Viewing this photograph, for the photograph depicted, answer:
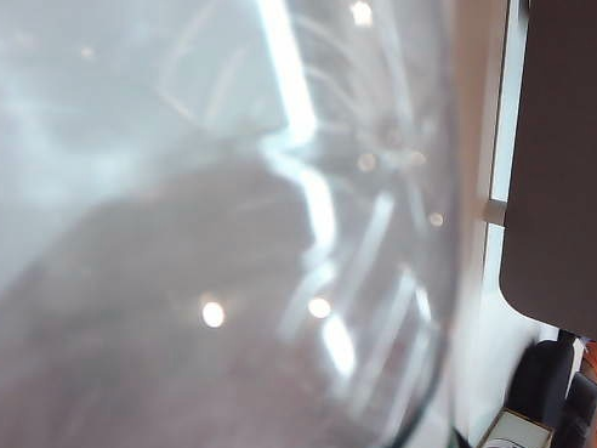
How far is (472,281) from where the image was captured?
0.539m

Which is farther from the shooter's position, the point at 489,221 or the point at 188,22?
the point at 489,221

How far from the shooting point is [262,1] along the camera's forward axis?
0.824 ft

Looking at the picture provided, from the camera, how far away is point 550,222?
18.60 inches

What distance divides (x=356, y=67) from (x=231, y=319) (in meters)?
0.155

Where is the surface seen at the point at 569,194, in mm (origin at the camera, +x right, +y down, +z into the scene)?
(228, -25, 451)

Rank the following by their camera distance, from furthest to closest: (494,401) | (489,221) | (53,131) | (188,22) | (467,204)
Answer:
(494,401), (489,221), (467,204), (188,22), (53,131)

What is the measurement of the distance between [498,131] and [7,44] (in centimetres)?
41.0

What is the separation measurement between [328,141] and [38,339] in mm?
171

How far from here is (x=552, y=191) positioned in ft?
1.509

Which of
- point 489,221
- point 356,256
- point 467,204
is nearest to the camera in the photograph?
point 356,256

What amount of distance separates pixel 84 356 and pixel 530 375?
2.357 feet

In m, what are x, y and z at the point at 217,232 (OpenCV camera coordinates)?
(-0.037, 0.004, 0.257)

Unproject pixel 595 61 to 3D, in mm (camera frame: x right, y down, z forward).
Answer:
(221, -121, 399)

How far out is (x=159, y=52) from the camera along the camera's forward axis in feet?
0.725

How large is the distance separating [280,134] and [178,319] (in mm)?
102

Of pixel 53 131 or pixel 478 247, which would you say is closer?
pixel 53 131

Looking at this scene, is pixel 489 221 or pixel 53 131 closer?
pixel 53 131

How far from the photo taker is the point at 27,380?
0.204 meters

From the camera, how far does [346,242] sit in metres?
0.344

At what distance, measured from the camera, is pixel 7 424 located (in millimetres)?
201

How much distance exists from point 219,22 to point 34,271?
123mm

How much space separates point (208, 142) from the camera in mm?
249
